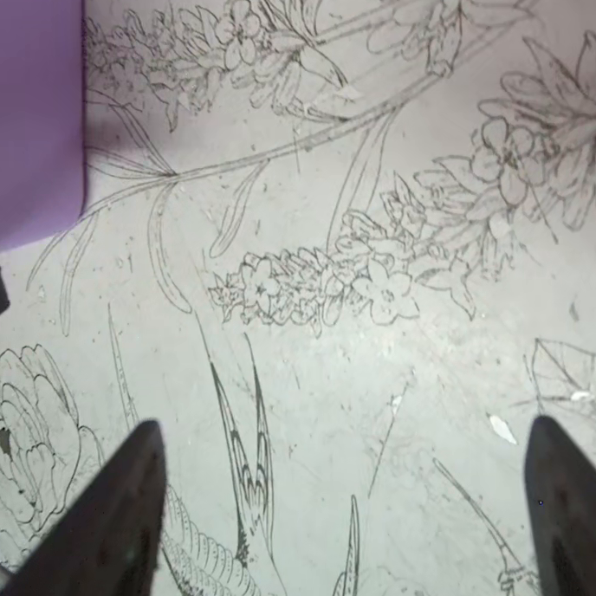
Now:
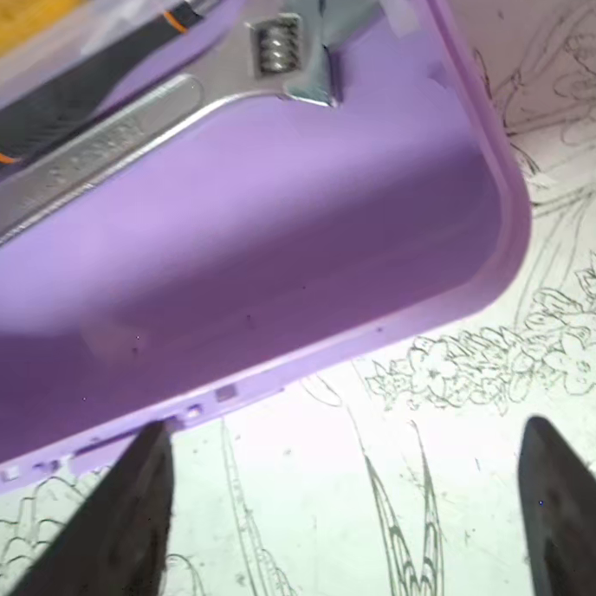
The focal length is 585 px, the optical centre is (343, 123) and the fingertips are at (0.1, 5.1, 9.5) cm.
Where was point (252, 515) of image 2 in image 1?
[133, 402]
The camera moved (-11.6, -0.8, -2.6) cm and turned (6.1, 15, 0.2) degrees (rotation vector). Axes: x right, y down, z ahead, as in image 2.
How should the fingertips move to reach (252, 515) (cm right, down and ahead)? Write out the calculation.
Match in image 1: (133, 402)
Lens distortion: small
Corrected for the turn = (133, 402) rotated by (-6.1, -15, -0.2) degrees = (-84, 535)
Shift in x = -84 − 252 = -336 px
Pixels from centre = -84 − 343 = -427 px
Depth = (focal length × move right − pixels from centre × move ahead) / shift = (585 × (-11.6) − (-427) × (-2.6)) / (-336) = (-6786 − 1110.2) / (-336) = -7896.2 / (-336) = 23.5 cm
Right of the camera ≈ -3.6 cm
Down from the camera ≈ 14.7 cm
Offset = (right, down, depth) − fingertips = (-3.6, 14.7, 23.5) − (0.1, 5.1, 9.5) = (-3.7, 9.6, 14.0) cm
Between the fingers? no
